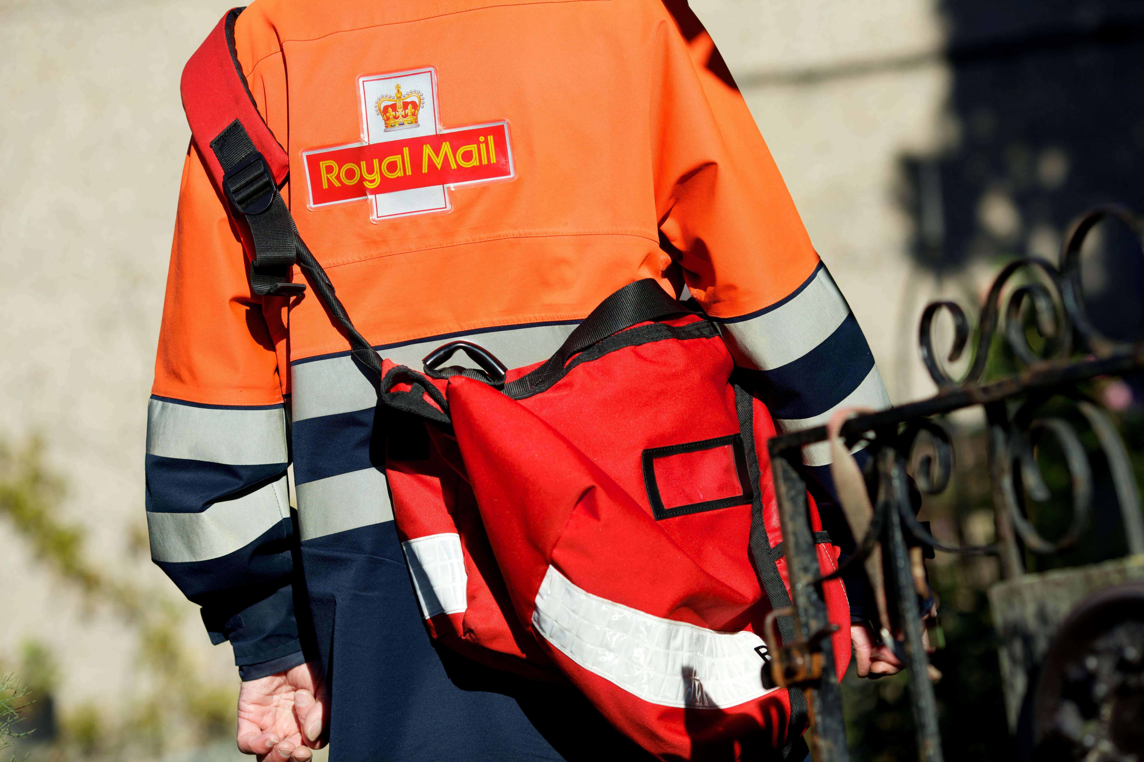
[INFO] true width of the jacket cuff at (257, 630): 9 cm.
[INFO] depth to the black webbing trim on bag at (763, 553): 105 cm.
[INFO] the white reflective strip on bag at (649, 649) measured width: 6 cm.
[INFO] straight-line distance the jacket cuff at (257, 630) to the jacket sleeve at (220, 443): 20 cm.
